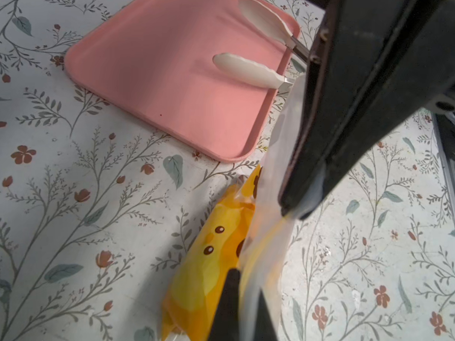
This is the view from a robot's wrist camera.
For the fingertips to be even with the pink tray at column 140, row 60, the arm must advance 24.3 cm.
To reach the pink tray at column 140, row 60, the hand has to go left.
